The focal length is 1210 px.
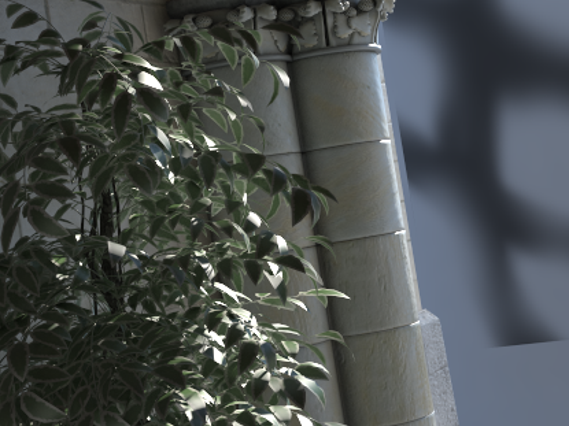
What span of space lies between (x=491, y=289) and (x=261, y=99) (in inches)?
78.0

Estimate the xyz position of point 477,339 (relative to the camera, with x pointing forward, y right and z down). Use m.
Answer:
(4.63, 0.74, 0.48)

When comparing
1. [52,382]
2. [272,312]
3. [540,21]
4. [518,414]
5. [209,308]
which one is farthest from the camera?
[518,414]

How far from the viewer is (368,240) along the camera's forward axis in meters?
2.95

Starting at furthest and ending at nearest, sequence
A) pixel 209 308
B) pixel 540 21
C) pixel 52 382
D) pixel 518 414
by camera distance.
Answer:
pixel 518 414, pixel 540 21, pixel 209 308, pixel 52 382

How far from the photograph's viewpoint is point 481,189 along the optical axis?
4583mm

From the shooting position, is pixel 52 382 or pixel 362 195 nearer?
pixel 52 382

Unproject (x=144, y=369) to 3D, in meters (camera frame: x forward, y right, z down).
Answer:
(1.65, -0.19, 0.21)

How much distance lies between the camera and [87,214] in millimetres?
2548

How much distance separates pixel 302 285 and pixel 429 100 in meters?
1.93

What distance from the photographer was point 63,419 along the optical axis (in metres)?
1.76

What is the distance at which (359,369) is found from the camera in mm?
2952

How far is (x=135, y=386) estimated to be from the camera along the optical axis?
159cm

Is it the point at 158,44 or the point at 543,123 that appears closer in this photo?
the point at 158,44

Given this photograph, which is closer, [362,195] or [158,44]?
[158,44]

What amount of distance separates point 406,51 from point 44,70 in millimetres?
2708

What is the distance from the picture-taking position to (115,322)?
5.75 feet

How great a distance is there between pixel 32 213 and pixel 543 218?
122 inches

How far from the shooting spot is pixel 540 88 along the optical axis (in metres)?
4.45

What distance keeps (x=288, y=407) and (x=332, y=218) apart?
109cm

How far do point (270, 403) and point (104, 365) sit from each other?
1.62 feet

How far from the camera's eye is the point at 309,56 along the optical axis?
295 cm

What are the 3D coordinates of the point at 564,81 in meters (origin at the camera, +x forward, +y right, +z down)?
(4.41, 1.03, -0.48)
